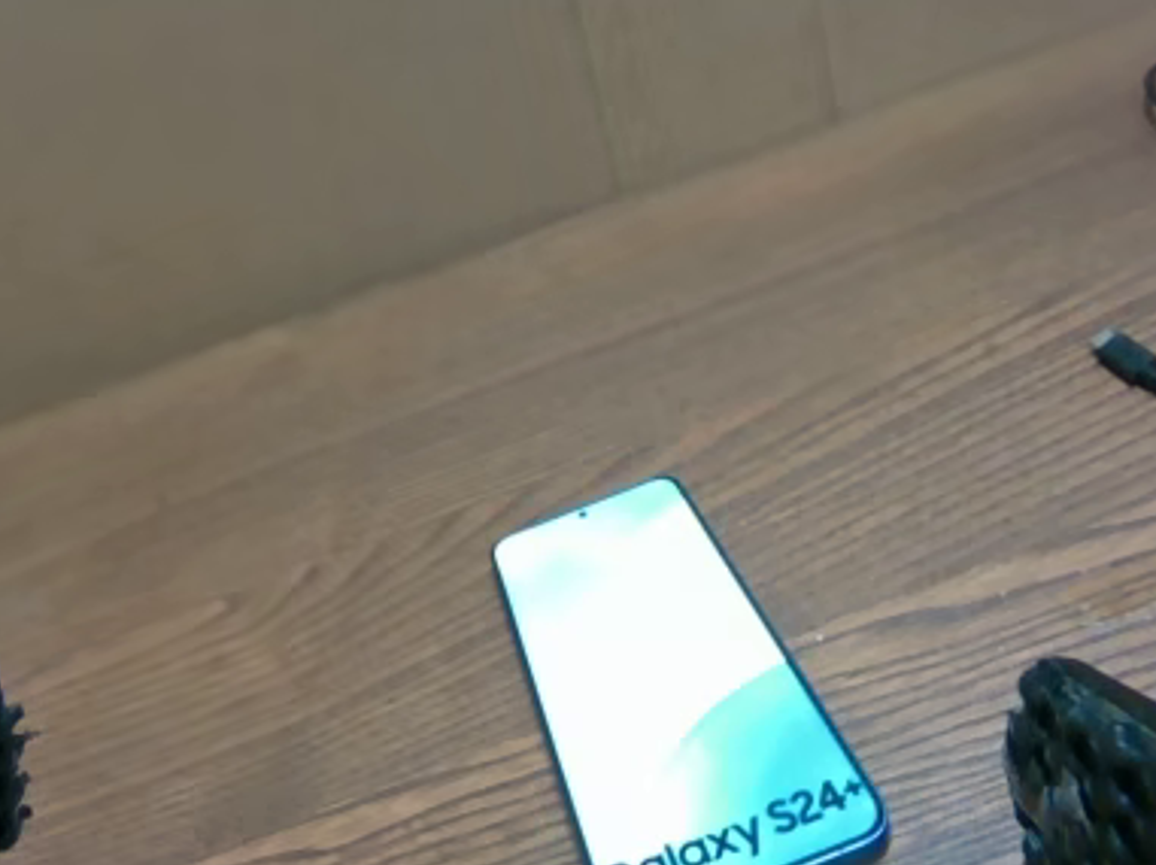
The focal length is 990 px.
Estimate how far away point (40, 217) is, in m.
0.61
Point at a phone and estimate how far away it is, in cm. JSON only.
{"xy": [723, 802], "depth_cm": 26.1}
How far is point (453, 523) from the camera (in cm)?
41.0
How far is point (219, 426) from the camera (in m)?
0.54
